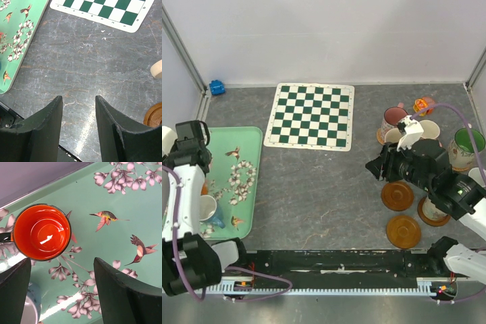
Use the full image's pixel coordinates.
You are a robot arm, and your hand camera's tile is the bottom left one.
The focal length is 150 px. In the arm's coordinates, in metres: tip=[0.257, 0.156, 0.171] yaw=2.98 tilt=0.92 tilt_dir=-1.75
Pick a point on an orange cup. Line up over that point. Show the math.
Orange cup: at (41, 232)
Spot straight below the gripper: (61, 255)
Offset right in the image ~ -0.041 m
Offset up in the image ~ 0.048 m
Image right, in the arm's axes = (cos(yaw), sin(yaw)) = (cos(2.98), sin(2.98)) = (-0.987, 0.161)
Image up, in the arm's axes = (-sin(yaw), cos(yaw)) = (-0.161, -0.987)
Move = offset right * image right + offset up * image up = -0.041 * (-0.987, 0.161) + 0.048 * (-0.161, -0.987) = (0.033, -0.054) m
Target = tip + move = (0.257, 0.156) + (0.033, -0.054) = (0.290, 0.102) m
Length of the move = sqrt(0.033**2 + (-0.054)**2) = 0.063 m
Already lined up (within 0.02 m)? 0.063 >= 0.02, so no
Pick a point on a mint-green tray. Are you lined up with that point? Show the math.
Mint-green tray: at (154, 229)
Spot straight below the gripper: (61, 255)
Offset right in the image ~ 0.197 m
Offset up in the image ~ 0.053 m
Image right, in the arm's axes = (cos(yaw), sin(yaw)) = (cos(2.98), sin(2.98)) = (-0.987, 0.161)
Image up, in the arm's axes = (-sin(yaw), cos(yaw)) = (-0.161, -0.987)
Move = offset right * image right + offset up * image up = 0.197 * (-0.987, 0.161) + 0.053 * (-0.161, -0.987) = (-0.203, -0.021) m
Target = tip + move = (0.257, 0.156) + (-0.203, -0.021) = (0.054, 0.135) m
Length of the move = sqrt((-0.203)**2 + (-0.021)**2) = 0.204 m
Lined up (within 0.02 m)? 0.204 >= 0.02, so no
